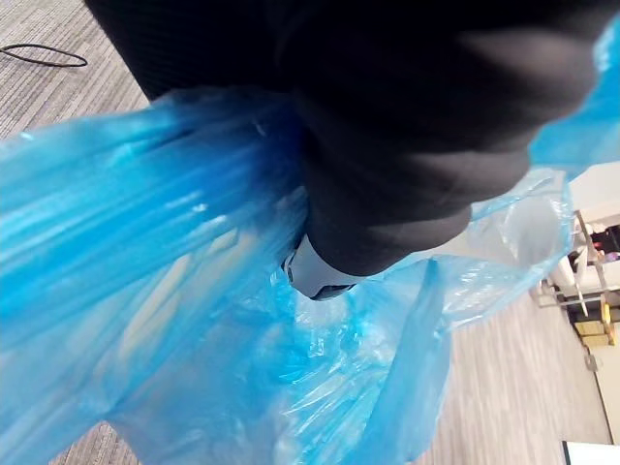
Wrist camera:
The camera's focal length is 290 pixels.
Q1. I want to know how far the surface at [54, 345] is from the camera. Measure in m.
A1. 0.080 m

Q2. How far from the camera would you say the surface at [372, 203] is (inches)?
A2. 2.7 in

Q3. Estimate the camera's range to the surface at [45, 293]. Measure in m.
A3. 0.061 m

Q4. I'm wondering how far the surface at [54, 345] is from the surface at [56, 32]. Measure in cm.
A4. 88.4 cm

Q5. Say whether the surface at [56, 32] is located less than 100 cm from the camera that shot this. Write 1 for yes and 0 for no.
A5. 1

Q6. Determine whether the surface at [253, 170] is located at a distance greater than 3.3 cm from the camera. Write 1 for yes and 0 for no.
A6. 1

